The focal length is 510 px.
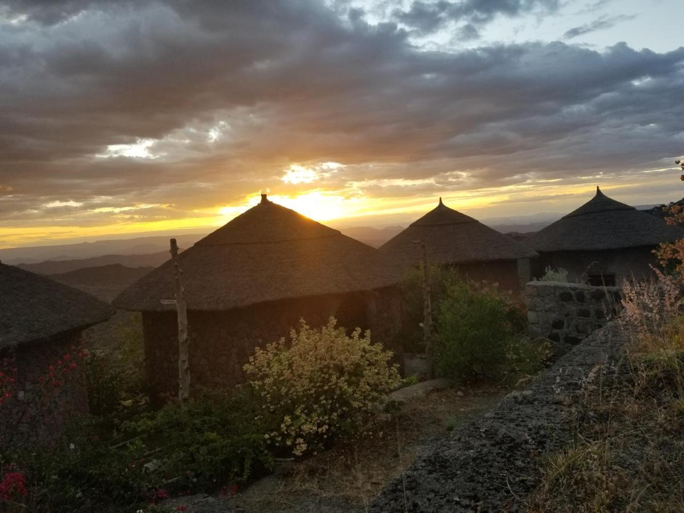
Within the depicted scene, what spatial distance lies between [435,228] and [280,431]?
15531 mm

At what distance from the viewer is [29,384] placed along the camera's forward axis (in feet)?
30.8

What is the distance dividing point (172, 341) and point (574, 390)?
11.2 meters

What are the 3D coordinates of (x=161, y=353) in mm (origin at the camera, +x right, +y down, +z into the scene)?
(-4753, 2537, 13375)

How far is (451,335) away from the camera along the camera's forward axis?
9.97 meters

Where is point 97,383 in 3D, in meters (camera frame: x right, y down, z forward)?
(-6.23, 3.23, 12.97)

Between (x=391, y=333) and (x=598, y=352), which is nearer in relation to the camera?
(x=598, y=352)

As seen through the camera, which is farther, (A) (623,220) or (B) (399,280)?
(A) (623,220)

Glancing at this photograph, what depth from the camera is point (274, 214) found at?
15148mm

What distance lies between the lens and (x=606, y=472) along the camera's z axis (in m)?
2.50

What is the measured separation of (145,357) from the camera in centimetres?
1399

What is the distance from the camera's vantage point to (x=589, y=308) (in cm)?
991

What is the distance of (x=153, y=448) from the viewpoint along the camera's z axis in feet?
33.5

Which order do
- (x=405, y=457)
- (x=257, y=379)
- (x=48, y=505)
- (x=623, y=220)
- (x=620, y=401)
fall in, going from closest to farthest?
(x=620, y=401), (x=48, y=505), (x=405, y=457), (x=257, y=379), (x=623, y=220)

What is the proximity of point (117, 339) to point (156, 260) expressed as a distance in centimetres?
6150

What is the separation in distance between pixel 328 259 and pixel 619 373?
32.6ft

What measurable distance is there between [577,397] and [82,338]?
11090 mm

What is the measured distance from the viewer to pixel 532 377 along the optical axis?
29.7 ft

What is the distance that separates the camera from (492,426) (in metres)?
3.27

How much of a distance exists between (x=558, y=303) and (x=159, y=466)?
802cm

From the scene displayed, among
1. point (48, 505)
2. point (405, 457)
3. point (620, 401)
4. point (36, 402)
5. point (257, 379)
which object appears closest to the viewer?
point (620, 401)

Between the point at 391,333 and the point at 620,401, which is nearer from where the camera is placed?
the point at 620,401

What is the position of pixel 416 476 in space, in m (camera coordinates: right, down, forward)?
(0.41, 1.20, 2.78)
